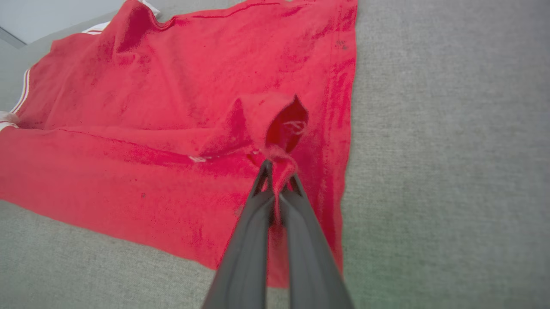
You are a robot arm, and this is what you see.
Between point (354, 157) and point (170, 61), the one that lies farther from the camera is point (170, 61).
The photo places point (436, 40) at a depth of 15 centimeters.
A string stretched from point (425, 208) to point (170, 61) would measure 23 centimeters.
Relative to the camera, point (80, 266) sits at a depth of 15 centimeters.
In the real scene, point (436, 40) and point (80, 266) are separated by 32 centimeters, point to point.
The distance from the camera to point (147, 16) is 23 centimeters.
Straight-line distance, point (357, 215) to point (147, 16): 29 centimeters.
Point (425, 208) is at a depth of 11 centimeters.
